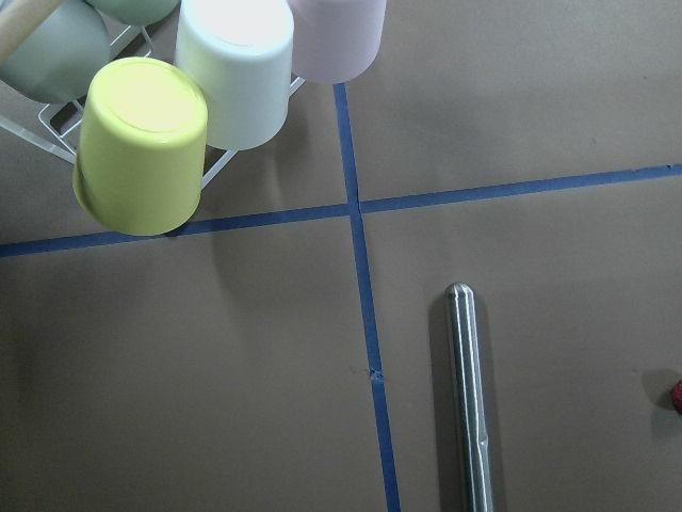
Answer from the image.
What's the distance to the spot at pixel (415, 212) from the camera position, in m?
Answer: 0.401
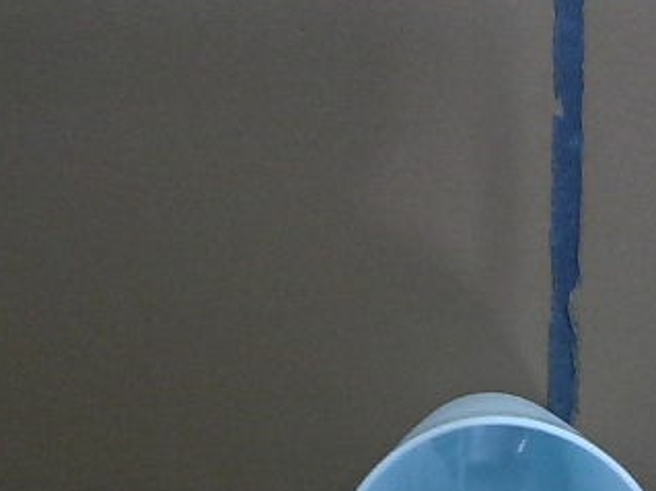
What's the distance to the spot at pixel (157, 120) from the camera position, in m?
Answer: 0.305
